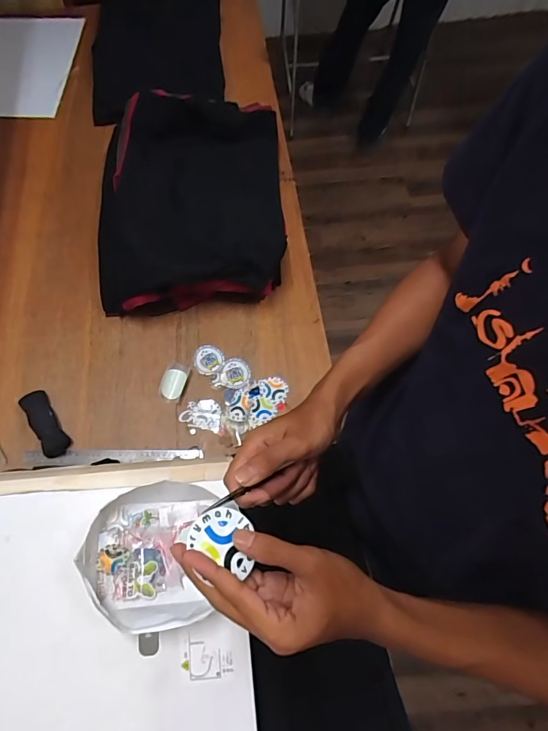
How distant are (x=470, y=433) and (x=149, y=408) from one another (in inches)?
21.83

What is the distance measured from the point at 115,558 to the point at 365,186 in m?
2.007

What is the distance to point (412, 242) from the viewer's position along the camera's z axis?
6.312 feet

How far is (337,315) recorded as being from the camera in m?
1.734

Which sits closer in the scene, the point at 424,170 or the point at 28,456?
the point at 28,456

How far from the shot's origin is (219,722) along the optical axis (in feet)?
1.464

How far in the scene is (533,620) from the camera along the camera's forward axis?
1.131 ft

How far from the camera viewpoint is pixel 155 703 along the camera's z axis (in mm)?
446

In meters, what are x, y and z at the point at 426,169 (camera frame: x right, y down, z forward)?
(0.710, -0.937, 2.049)

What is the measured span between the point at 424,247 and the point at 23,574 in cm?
189.5

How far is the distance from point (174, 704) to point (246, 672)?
8.8cm

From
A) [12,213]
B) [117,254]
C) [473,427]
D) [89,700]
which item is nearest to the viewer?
[473,427]

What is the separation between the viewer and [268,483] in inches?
14.46

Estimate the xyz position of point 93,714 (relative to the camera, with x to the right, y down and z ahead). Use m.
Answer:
(-0.208, 0.398, 0.437)

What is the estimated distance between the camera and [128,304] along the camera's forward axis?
0.740 meters

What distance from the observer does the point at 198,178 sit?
913mm

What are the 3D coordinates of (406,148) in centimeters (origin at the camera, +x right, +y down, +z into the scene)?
(63.3, -106.5, 210.4)

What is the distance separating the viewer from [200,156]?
91.6 centimetres

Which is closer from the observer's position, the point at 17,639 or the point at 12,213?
the point at 17,639

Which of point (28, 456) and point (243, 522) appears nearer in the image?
point (243, 522)

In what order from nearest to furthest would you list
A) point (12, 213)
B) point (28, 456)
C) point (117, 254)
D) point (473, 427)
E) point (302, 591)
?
point (302, 591) < point (473, 427) < point (28, 456) < point (117, 254) < point (12, 213)

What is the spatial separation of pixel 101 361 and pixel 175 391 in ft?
0.538

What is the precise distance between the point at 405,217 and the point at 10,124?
162.3 centimetres
